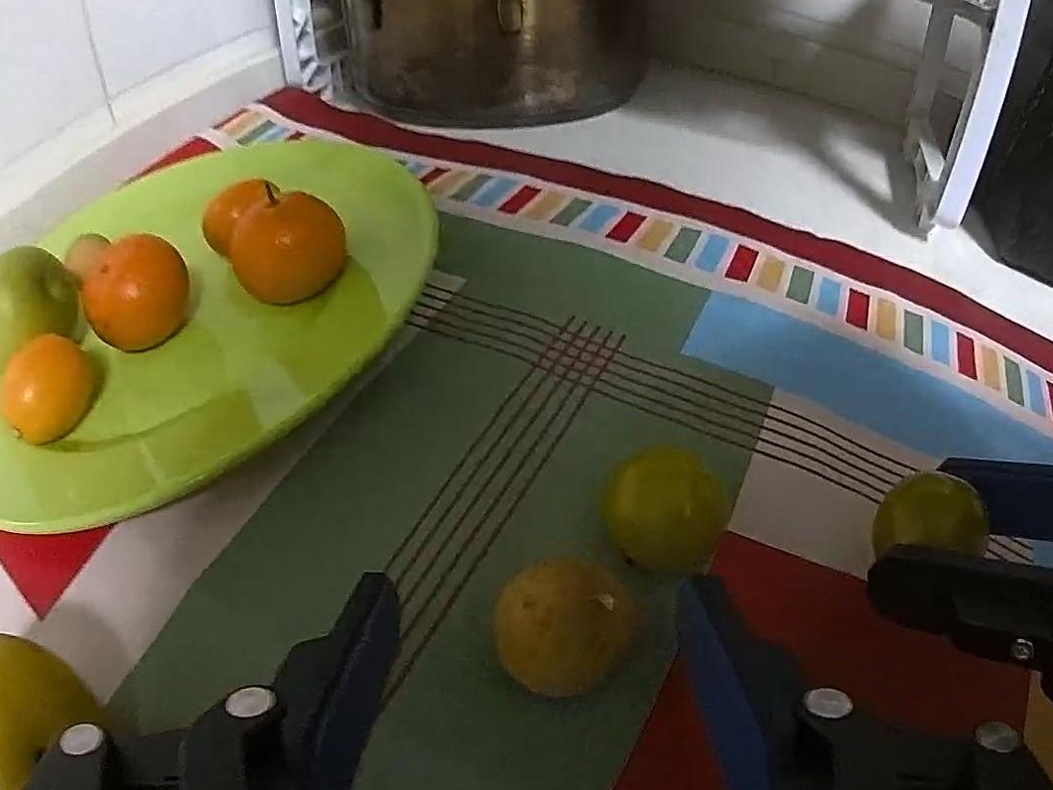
Setting something down next to the yellowish fruit at pixel column 562, row 625 but not between the small green fruit at pixel column 928, row 514 and the yellowish fruit at pixel column 562, row 625, which side of the yellowish fruit at pixel column 562, row 625 should it go, right or left?
left
If a pan meant to centre the green plate at pixel column 306, row 389 went the wrong way, which edge of the view would the green plate at pixel column 306, row 389 drift toward, right or left?
left
If this photo were flipped vertically, which side of the yellowish fruit at pixel column 562, row 625 would the small green fruit at pixel column 928, row 514 appear on, left or right?
right
